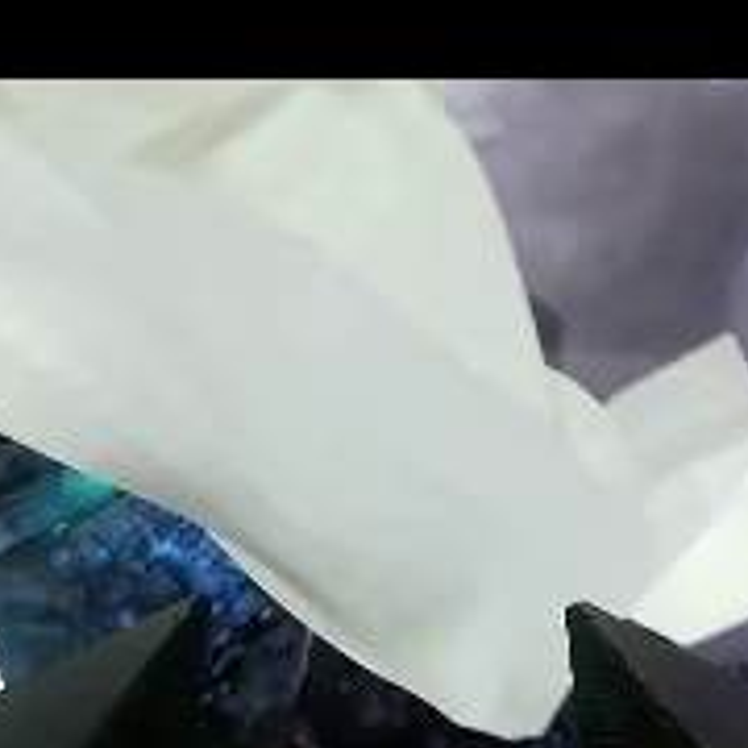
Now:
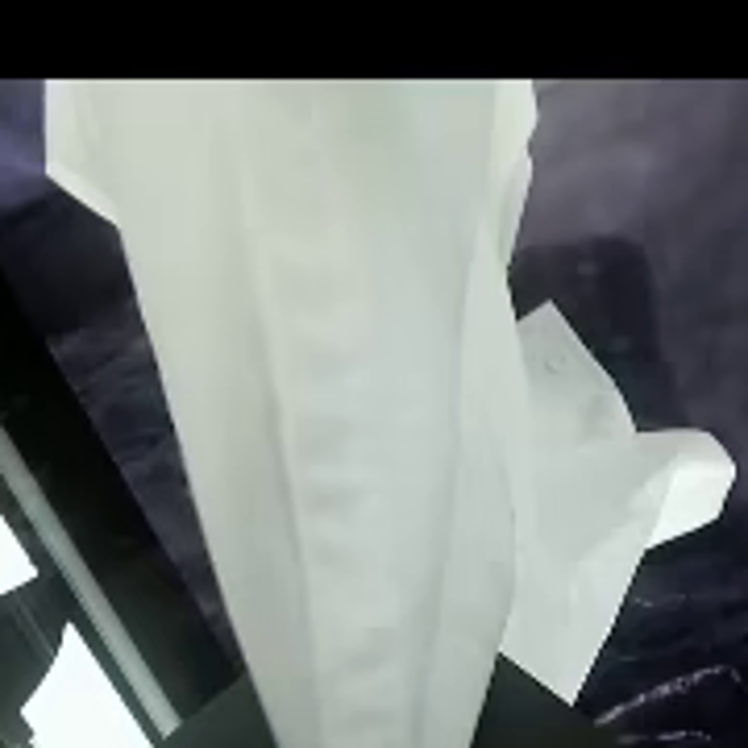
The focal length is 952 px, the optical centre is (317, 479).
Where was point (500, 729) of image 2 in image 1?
on the gripper
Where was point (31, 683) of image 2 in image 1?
out of view
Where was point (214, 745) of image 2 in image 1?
on the gripper
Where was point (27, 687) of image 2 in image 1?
out of view
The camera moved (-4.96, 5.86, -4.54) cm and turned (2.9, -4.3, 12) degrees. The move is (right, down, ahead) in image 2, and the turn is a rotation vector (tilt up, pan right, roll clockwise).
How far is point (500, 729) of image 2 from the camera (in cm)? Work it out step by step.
In image 1: it moves with the camera, so can't triangulate
Depth ≈ 12.0 cm
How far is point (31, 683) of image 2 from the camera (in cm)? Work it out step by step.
In image 1: out of view, so can't triangulate
Depth ≈ 49.9 cm
